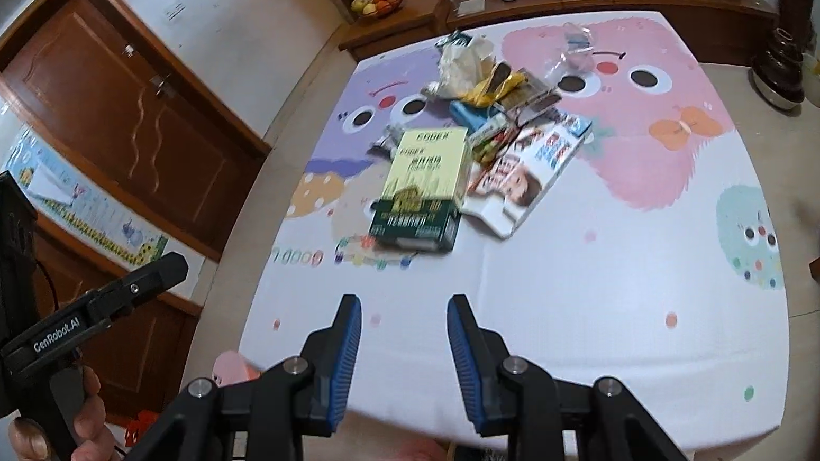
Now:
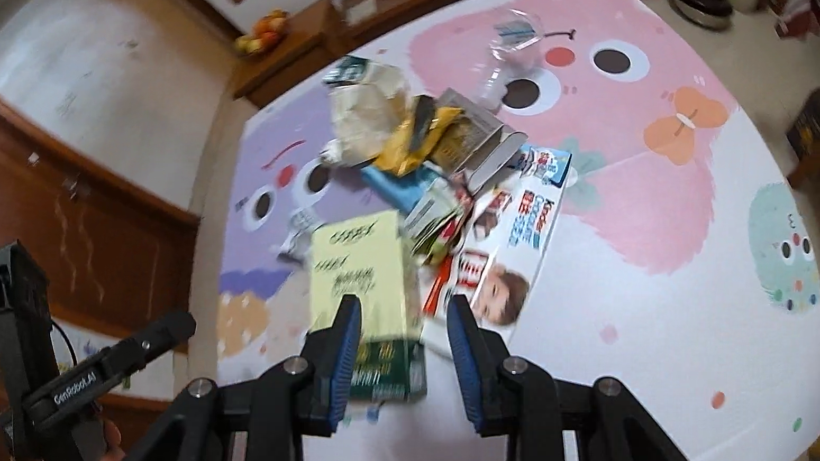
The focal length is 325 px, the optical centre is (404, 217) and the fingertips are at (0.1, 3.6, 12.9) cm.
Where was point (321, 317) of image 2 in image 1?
[395, 182]
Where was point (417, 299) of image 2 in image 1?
[465, 183]
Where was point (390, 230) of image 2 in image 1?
[459, 139]
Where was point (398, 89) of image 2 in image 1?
[489, 56]
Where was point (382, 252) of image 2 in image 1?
[450, 148]
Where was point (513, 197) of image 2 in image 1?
[545, 134]
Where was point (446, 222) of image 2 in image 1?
[499, 132]
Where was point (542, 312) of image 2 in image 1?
[547, 210]
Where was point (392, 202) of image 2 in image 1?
[466, 124]
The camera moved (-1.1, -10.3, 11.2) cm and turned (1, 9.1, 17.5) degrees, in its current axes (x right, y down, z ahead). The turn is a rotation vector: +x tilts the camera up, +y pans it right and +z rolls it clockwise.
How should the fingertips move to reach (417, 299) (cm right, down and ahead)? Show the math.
Match in image 1: (465, 183)
Lens distortion: small
Without the rotation = (465, 183) rotated by (-1, -9.1, -17.5) degrees = (401, 180)
Parallax in y = 180 - 299 = -119 px
Pixels from centre = 180 - 217 = -37 px
Depth = (focal length * move down - pixels from centre * move ahead) / parallax = (325 * (-10.3) - (-37) * 11.2) / (-119) = (-3347.5 - (-414.4)) / (-119) = -2933.1 / (-119) = 24.6 cm
Right of the camera ≈ 1.1 cm
Down from the camera ≈ 6.4 cm
Offset = (right, down, depth) - fingertips = (1.1, 6.4, 24.6) - (0.1, 3.6, 12.9) = (1.0, 2.8, 11.7) cm
Is that point where the fingertips would close? no
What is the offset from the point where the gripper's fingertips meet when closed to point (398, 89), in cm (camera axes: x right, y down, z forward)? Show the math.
Match in image 1: (489, 56)
Lens distortion: too large to triangulate
Depth ≈ 27.2 cm
Right of the camera ≈ -0.5 cm
Down from the camera ≈ -11.4 cm
Offset = (right, down, depth) - fingertips = (-0.5, -11.4, 27.2) - (0.1, 3.6, 12.9) = (-0.6, -15.0, 14.3) cm
Is that point where the fingertips would close? no
